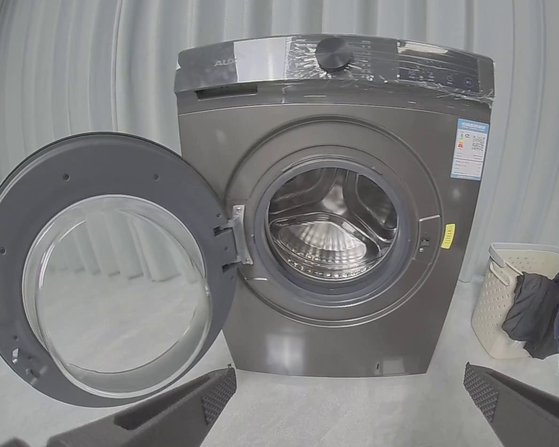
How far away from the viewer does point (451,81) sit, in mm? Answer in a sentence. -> The depth of point (451,81) is 313 mm.
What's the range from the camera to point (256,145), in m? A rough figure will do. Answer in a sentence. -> From the lens, point (256,145) is about 0.45 m away.
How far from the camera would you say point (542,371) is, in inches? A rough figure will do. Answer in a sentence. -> The distance between the lens and point (542,371) is 16 in.
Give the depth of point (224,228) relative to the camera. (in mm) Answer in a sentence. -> Point (224,228) has a depth from the camera of 483 mm.
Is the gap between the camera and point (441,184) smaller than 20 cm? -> No
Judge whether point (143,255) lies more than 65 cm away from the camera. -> No
